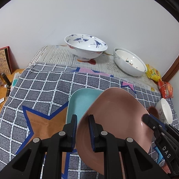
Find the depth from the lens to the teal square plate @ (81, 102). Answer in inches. About 8.6 in.
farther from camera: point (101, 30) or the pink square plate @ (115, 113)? Farther: point (101, 30)
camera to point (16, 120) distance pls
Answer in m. The depth is 0.135 m.
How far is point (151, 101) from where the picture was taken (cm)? Depth: 31.9 cm.
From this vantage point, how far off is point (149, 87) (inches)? 14.8 in.
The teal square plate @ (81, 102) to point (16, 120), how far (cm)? Estimated: 17.6 cm.
